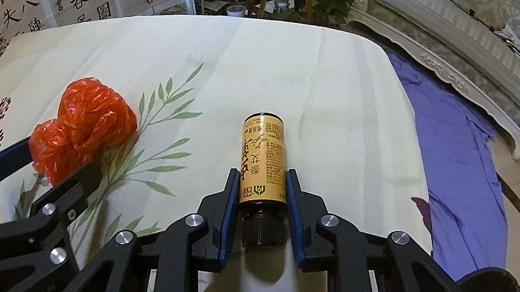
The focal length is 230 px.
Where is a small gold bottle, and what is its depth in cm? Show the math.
Location: (262, 188)
Endpoints: (240, 180), (285, 179)
Span in the image = √((285 − 240)² + (180 − 179)²) = 45 px
Actual span ≈ 2.2 cm
Distance = focal length × actual span ÷ span in the image = 230 × 2.2 ÷ 45 = 11.2 cm
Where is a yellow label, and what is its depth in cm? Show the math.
Location: (262, 155)
Endpoints: (241, 159), (284, 158)
Span in the image = √((284 − 241)² + (159 − 158)²) = 43 px
Actual span ≈ 2.2 cm
Distance = focal length × actual span ÷ span in the image = 230 × 2.2 ÷ 43 = 11.8 cm
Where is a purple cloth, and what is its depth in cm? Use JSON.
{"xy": [449, 141], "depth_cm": 90.0}
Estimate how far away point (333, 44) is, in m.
0.218
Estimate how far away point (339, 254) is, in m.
0.061
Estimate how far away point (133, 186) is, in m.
0.120
